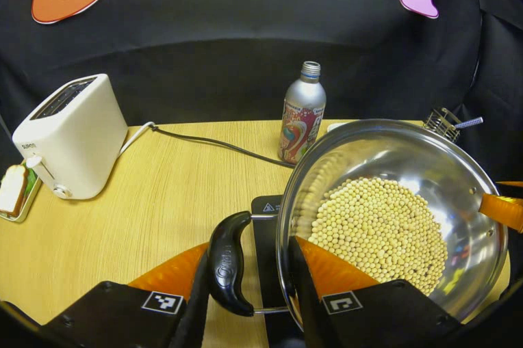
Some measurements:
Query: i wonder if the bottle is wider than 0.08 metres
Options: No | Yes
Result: No
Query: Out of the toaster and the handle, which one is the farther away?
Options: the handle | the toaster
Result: the toaster
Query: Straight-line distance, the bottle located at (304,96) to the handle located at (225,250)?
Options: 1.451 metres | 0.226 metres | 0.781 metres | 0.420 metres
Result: 0.226 metres
